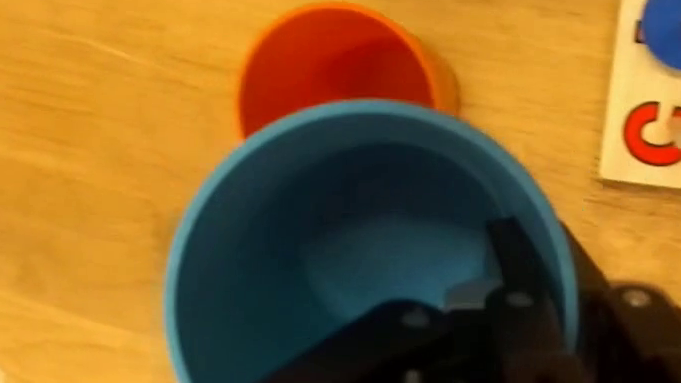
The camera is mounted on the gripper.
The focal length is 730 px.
> Please report the distance between the lens and the orange cup at 337,63.
32.4 cm.
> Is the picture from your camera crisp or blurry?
Somewhat blurry
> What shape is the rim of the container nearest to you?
The rim is round.
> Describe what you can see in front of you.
A black gripper reaches in from the lower right, with one finger inside a large blue cup. An orange cup is just behind it on a light wooden surface. At the right edge is part of a wooden board with a red letter and a blue piece on it.
> Is the spot at pixel 668,202 or the blue cup at 375,248 the nearer one?
The blue cup at 375,248.
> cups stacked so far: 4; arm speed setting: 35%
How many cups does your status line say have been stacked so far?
It says 4 cups have been stacked so far.
> Q: distance between the blue cup at 375,248 and the orange cup at 337,63?
14.1 cm.
